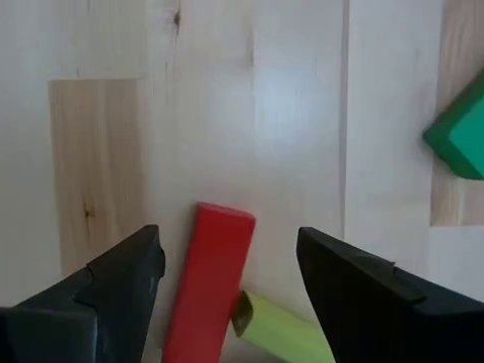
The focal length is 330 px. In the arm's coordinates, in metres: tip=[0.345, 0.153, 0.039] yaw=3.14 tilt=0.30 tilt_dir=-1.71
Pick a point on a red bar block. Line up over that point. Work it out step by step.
Red bar block: pixel (212, 282)
Where the gripper would land: (225, 223)
Offset right in the picture ≈ -0.006 m
Offset up in the picture ≈ -0.026 m
Picture right, in the arm's axes = (cos(yaw), sin(yaw)) = (cos(3.14), sin(3.14)) = (-1.000, 0.002)
Picture up, in the arm's axes = (-sin(yaw), cos(yaw)) = (-0.002, -1.000)
Move = offset right × picture right + offset up × picture up = -0.006 × (-1.000, 0.002) + (-0.026) × (-0.002, -1.000) = (0.006, 0.026) m
Goal = tip + move = (0.345, 0.153) + (0.006, 0.026) = (0.351, 0.179) m
Length of the move = √(0.006² + 0.026²) = 0.027 m
Lined up already (within 0.02 m)? 0.027 ≥ 0.02, so no
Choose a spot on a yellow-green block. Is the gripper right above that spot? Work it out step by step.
Yellow-green block: pixel (282, 328)
Where the gripper would land: (225, 223)
Offset right in the picture ≈ 0.023 m
Offset up in the picture ≈ -0.043 m
Picture right, in the arm's axes = (cos(yaw), sin(yaw)) = (cos(3.14), sin(3.14)) = (-1.000, 0.002)
Picture up, in the arm's axes = (-sin(yaw), cos(yaw)) = (-0.002, -1.000)
Move = offset right × picture right + offset up × picture up = 0.023 × (-1.000, 0.002) + (-0.043) × (-0.002, -1.000) = (-0.023, 0.043) m
Goal = tip + move = (0.345, 0.153) + (-0.023, 0.043) = (0.322, 0.196) m
Length of the move = √((-0.023)² + 0.043²) = 0.049 m
Lined up (within 0.02 m)? 0.049 ≥ 0.02, so no
